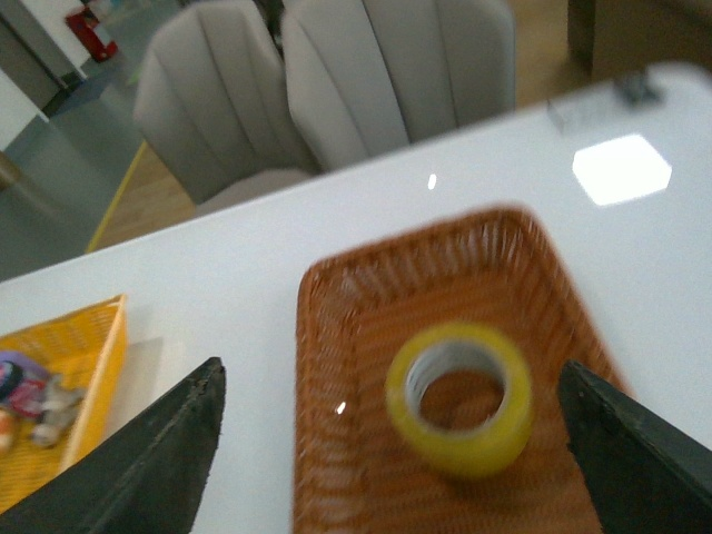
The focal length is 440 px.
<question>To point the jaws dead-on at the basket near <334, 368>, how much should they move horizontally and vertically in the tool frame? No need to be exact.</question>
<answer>left: 3 cm / down: 22 cm</answer>
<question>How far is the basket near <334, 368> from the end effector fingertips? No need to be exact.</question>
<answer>about 33 cm</answer>
